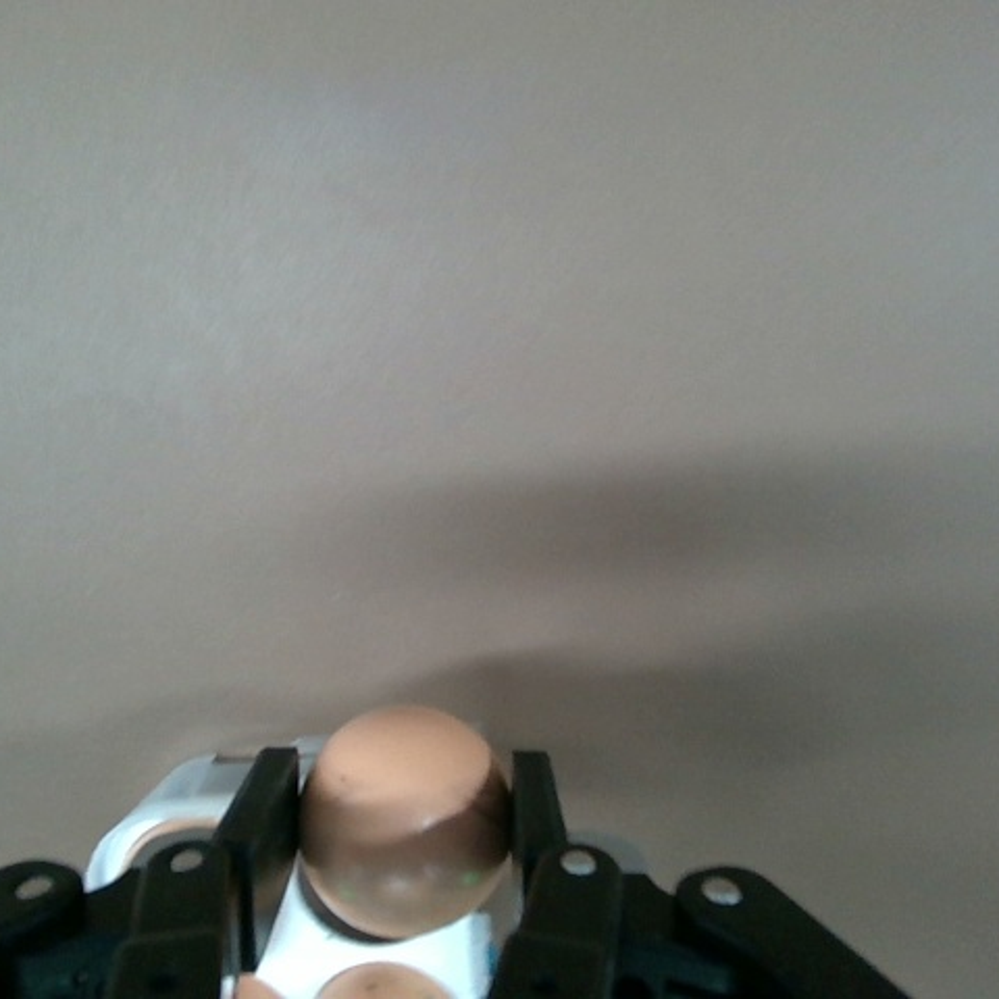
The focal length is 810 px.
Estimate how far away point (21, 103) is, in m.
0.221
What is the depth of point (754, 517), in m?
0.231
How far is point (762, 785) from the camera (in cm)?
24.1
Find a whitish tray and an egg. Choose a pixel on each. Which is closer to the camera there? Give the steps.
Whitish tray: at (161, 818), depth: about 21.2 cm
Egg: at (404, 835), depth: about 13.9 cm
Depths: 13.9 < 21.2
Closer to the camera: egg
